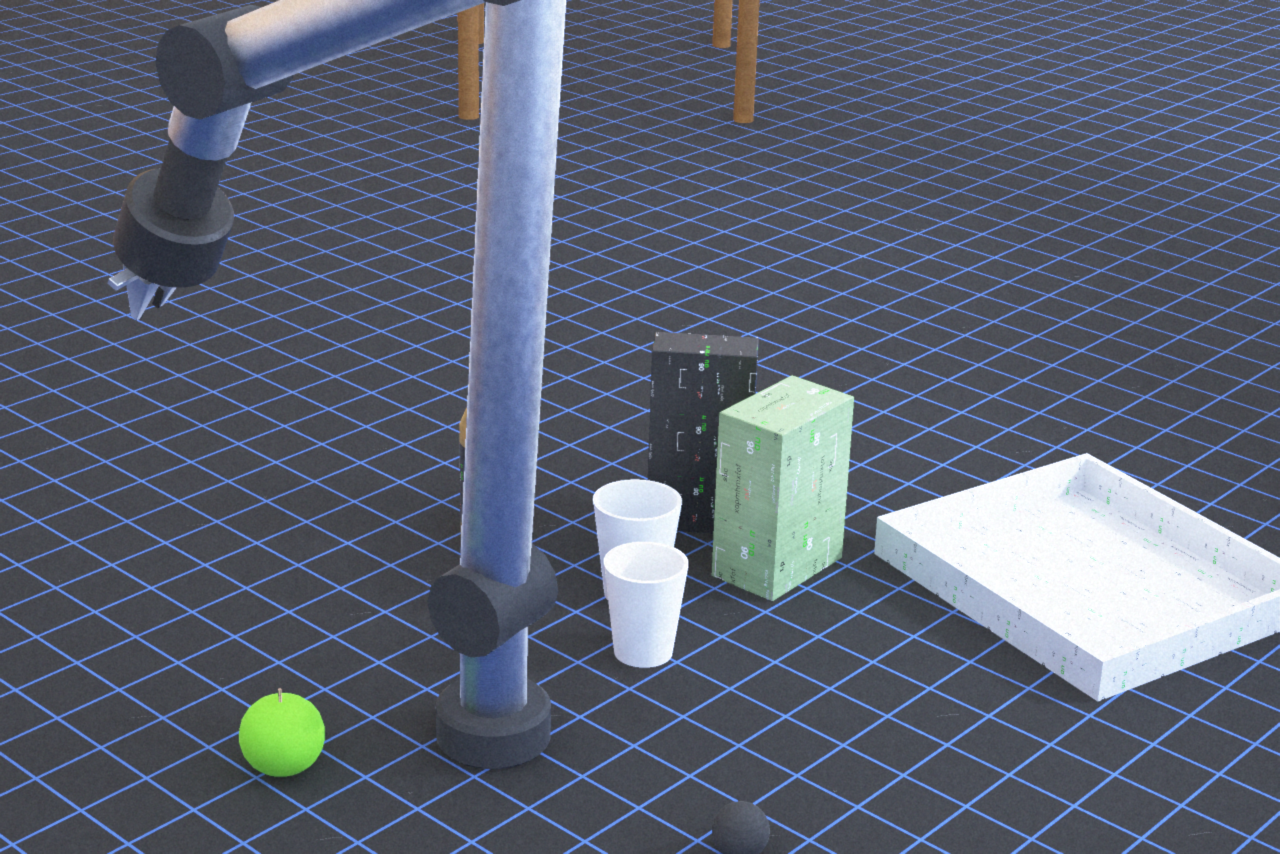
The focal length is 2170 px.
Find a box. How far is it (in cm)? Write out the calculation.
Location: (693, 412)
Edges: (694, 531), (705, 335)
Size in the image = sqrt((705 - 694)^2 + (531 - 335)^2) = 196 px
Actual size: about 17.8 cm
Distance from the camera = focal length * actual size / size in the image = 2170 * 17.8 / 196 = 197.1 cm
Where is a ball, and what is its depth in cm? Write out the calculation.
Location: (740, 829)
Edges: (712, 827), (769, 827)
Size in the image = 769 - 712 = 57 px
Actual size: about 3.9 cm
Distance from the camera = focal length * actual size / size in the image = 2170 * 3.9 / 57 = 148.5 cm
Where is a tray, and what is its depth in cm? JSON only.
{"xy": [1089, 573], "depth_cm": 186.1}
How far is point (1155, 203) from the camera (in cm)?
274.1
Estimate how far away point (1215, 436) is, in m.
2.124
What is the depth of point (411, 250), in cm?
252.0
